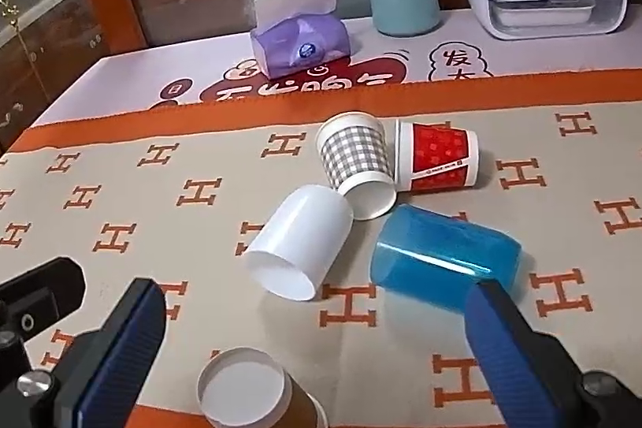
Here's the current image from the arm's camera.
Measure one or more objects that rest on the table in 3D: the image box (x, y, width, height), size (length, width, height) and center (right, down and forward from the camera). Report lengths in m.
- blue plastic cup: [369, 205, 153, 107], [0.104, 0.052, 0.061], [0.095, 0.045, 0.356] m
- white cup: [242, 184, 112, 117], [0.087, 0.064, 0.057], [-0.013, 0.027, 0.407] m

